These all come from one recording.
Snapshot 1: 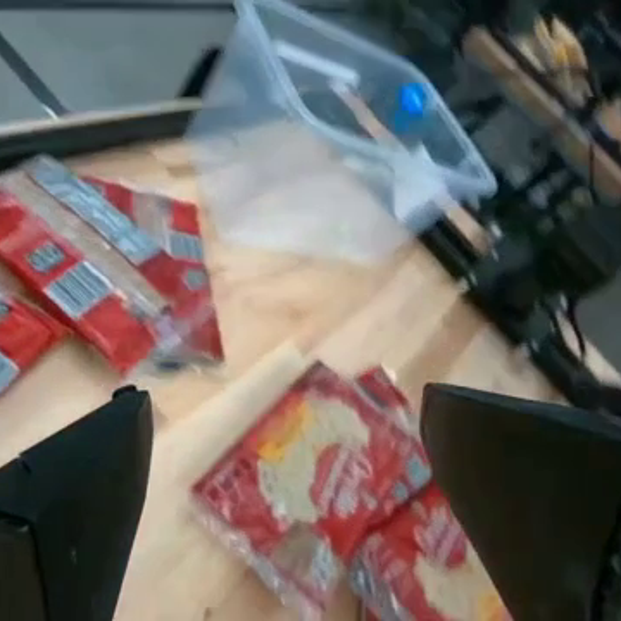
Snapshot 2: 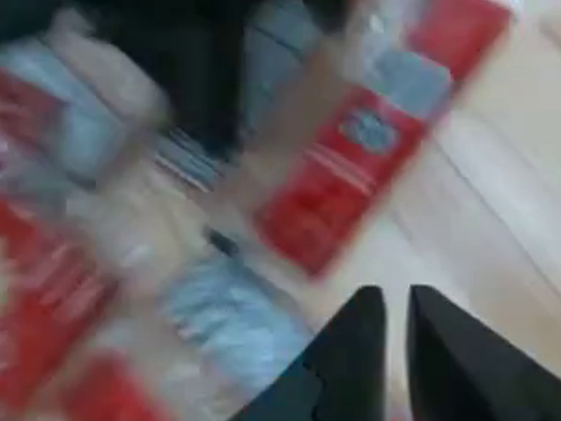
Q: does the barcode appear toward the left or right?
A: right
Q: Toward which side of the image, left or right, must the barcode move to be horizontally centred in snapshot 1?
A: right
